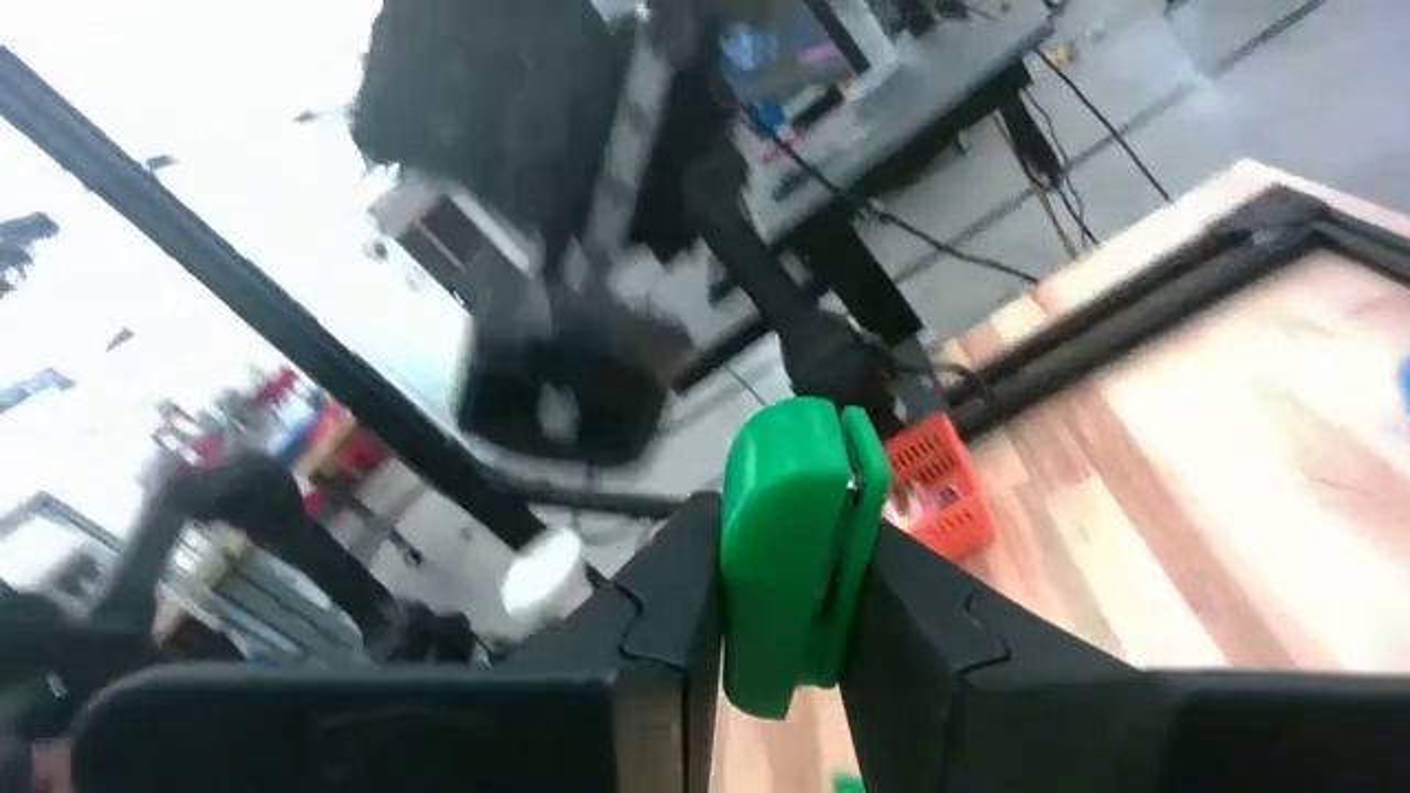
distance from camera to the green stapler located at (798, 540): 8 cm
